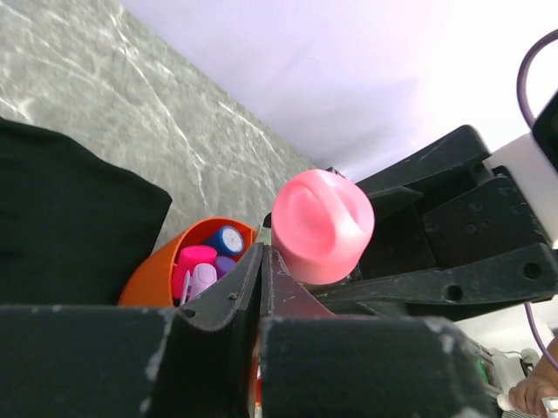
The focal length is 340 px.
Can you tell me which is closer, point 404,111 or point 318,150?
point 404,111

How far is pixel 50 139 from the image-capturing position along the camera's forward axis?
271 millimetres

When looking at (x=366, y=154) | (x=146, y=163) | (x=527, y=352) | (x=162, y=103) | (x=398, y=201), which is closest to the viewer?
(x=398, y=201)

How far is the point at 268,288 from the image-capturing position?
0.093 m

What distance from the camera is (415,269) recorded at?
199 mm

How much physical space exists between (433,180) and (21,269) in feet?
0.861

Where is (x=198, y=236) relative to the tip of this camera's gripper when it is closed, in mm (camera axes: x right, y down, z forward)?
(-61, 4, 139)

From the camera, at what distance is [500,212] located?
0.172 m

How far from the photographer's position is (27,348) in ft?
0.104

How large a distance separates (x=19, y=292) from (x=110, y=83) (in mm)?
261

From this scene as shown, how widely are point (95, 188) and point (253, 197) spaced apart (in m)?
0.244

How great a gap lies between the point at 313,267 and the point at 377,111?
0.588 m

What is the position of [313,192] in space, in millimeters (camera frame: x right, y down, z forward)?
(14, -7, 133)

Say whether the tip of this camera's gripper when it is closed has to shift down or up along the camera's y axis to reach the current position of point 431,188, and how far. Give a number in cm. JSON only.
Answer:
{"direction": "up", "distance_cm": 3.0}

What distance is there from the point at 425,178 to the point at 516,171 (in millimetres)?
47

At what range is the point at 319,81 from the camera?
0.592 meters

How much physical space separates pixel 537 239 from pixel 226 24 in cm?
50.0

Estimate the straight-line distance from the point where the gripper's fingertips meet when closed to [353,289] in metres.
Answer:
0.047

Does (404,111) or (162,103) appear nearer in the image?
(162,103)

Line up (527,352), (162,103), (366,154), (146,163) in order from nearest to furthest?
(146,163) < (162,103) < (366,154) < (527,352)

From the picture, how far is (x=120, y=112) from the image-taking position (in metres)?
0.380

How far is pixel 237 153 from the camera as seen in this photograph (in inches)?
20.46

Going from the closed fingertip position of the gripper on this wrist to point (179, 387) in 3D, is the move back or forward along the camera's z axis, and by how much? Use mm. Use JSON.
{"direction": "back", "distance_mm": 111}

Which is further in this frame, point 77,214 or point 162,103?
point 162,103

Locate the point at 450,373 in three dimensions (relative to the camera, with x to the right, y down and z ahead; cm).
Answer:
(1.6, 1.5, 3.0)

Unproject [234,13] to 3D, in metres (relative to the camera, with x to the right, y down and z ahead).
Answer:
(-0.063, -0.291, 0.497)

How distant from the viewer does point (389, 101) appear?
0.631 meters
